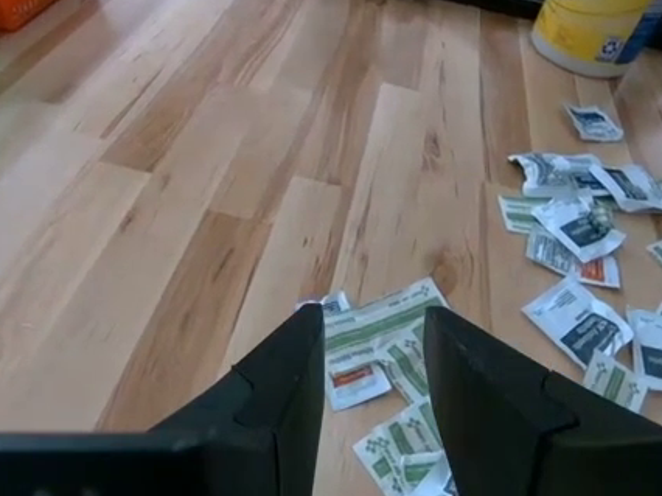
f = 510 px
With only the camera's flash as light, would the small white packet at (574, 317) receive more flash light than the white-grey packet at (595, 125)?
yes
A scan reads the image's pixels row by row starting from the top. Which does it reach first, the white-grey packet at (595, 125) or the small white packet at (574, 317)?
the white-grey packet
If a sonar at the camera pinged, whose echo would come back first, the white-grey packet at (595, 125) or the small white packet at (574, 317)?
the small white packet
